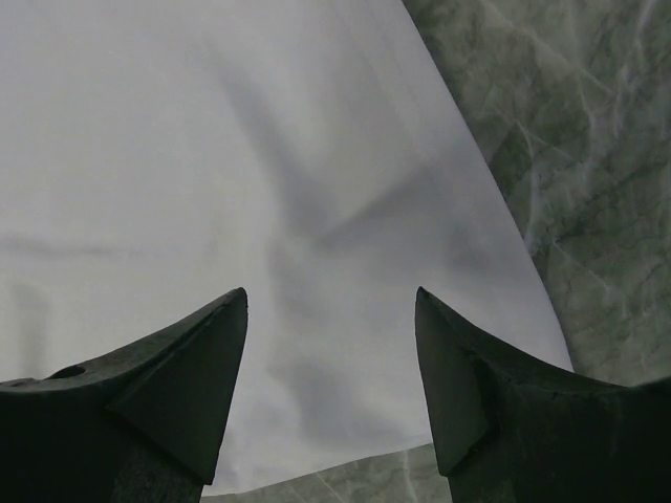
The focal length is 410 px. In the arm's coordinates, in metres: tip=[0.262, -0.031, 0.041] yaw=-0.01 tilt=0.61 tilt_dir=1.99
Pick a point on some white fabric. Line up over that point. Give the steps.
White fabric: at (199, 149)
Where the gripper would land: (352, 270)
Gap right in the picture ≈ -0.068 m
Gap up in the picture ≈ 0.049 m
Picture right, in the arm's axes = (cos(yaw), sin(yaw)) = (cos(-0.01), sin(-0.01)) = (1.000, -0.010)
Picture up, in the arm's axes = (-sin(yaw), cos(yaw)) = (0.010, 1.000)
Move = gap right × picture right + gap up × picture up = -0.068 × (1.000, -0.010) + 0.049 × (0.010, 1.000) = (-0.068, 0.050) m
Target = tip + move = (0.262, -0.031) + (-0.068, 0.050) = (0.194, 0.019) m
Distance to move = √((-0.068)² + 0.050²) = 0.084 m
Lined up to begin with (within 0.02 m)? 0.084 ≥ 0.02, so no
